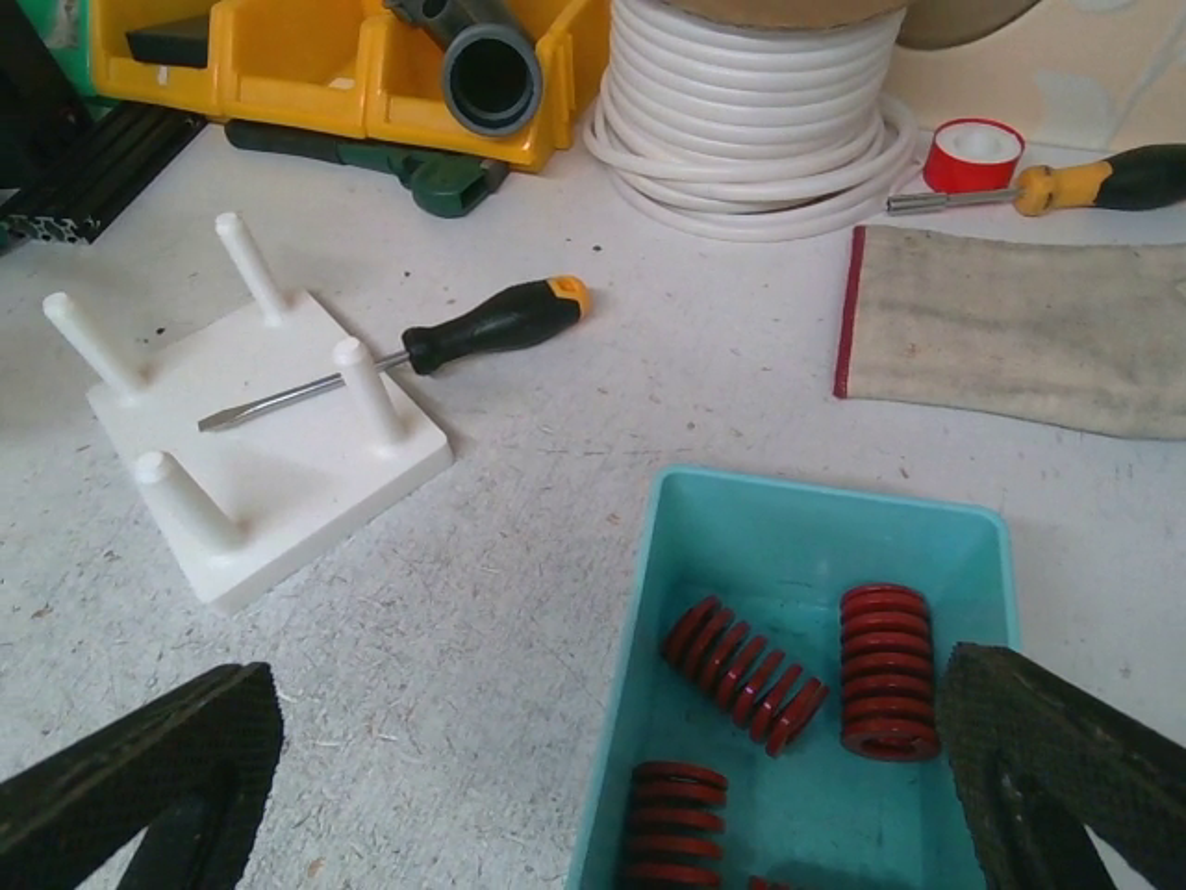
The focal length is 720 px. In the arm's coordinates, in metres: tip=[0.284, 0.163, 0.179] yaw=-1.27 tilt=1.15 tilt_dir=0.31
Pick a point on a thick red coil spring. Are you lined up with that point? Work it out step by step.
Thick red coil spring: pixel (706, 648)
Where the gripper would land if lowered straight down: (618, 857)
Offset right in the image ≈ 0.031 m
Offset up in the image ≈ 0.066 m
Image right, in the arm's axes = (cos(yaw), sin(yaw)) = (cos(-1.27), sin(-1.27)) = (0.296, -0.955)
Image up, in the arm's axes = (-sin(yaw), cos(yaw)) = (0.955, 0.296)
Move = offset right × image right + offset up × image up = 0.031 × (0.296, -0.955) + 0.066 × (0.955, 0.296) = (0.072, -0.010) m
New position = tip + move = (0.284, 0.163) + (0.072, -0.010) = (0.356, 0.153) m
Distance to move = √(0.072² + (-0.010)²) = 0.073 m
Lined up (within 0.02 m)? 0.073 ≥ 0.02, so no
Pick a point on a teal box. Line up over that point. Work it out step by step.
Teal box: pixel (821, 816)
Where the gripper would land if lowered straight down: (618, 857)
Offset right in the image ≈ 0.065 m
Offset up in the image ≈ 0.017 m
Image right, in the arm's axes = (cos(yaw), sin(yaw)) = (cos(-1.27), sin(-1.27)) = (0.296, -0.955)
Image up, in the arm's axes = (-sin(yaw), cos(yaw)) = (0.955, 0.296)
Move = offset right × image right + offset up × image up = 0.065 × (0.296, -0.955) + 0.017 × (0.955, 0.296) = (0.035, -0.057) m
New position = tip + move = (0.284, 0.163) + (0.035, -0.057) = (0.319, 0.106) m
Distance to move = √(0.035² + (-0.057)²) = 0.067 m
Lined up before the move (within 0.02 m)? 0.067 ≥ 0.02, so no
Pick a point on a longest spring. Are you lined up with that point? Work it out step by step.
Longest spring: pixel (673, 826)
Where the gripper would land if lowered straight down: (618, 857)
Offset right in the image ≈ 0.016 m
Offset up in the image ≈ 0.012 m
Image right, in the arm's axes = (cos(yaw), sin(yaw)) = (cos(-1.27), sin(-1.27)) = (0.296, -0.955)
Image up, in the arm's axes = (-sin(yaw), cos(yaw)) = (0.955, 0.296)
Move = offset right × image right + offset up × image up = 0.016 × (0.296, -0.955) + 0.012 × (0.955, 0.296) = (0.016, -0.012) m
New position = tip + move = (0.284, 0.163) + (0.016, -0.012) = (0.300, 0.151) m
Distance to move = √(0.016² + (-0.012)²) = 0.02000 m
Lined up (within 0.02 m)? 0.02000 ≥ 0.02, so no
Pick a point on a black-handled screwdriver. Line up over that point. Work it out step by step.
Black-handled screwdriver: pixel (529, 314)
Where the gripper would land if lowered straight down: (618, 857)
Offset right in the image ≈ -0.039 m
Offset up in the image ≈ 0.235 m
Image right, in the arm's axes = (cos(yaw), sin(yaw)) = (cos(-1.27), sin(-1.27)) = (0.296, -0.955)
Image up, in the arm's axes = (-sin(yaw), cos(yaw)) = (0.955, 0.296)
Move = offset right × image right + offset up × image up = -0.039 × (0.296, -0.955) + 0.235 × (0.955, 0.296) = (0.213, 0.107) m
New position = tip + move = (0.284, 0.163) + (0.213, 0.107) = (0.497, 0.270) m
Distance to move = √(0.213² + 0.107²) = 0.238 m
Lined up before the move (within 0.02 m)? 0.238 ≥ 0.02, so no
